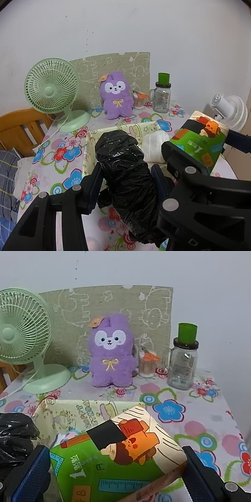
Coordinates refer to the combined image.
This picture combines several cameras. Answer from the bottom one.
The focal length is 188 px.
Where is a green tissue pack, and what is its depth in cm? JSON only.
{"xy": [116, 463], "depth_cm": 9.6}
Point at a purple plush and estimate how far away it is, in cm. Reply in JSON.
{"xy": [112, 351], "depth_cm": 51.6}
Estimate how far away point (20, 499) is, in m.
0.07
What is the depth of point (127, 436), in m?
0.11
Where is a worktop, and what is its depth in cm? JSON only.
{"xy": [206, 433], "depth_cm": 38.2}
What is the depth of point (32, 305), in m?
0.37
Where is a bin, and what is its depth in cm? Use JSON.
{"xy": [79, 412], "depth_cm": 34.6}
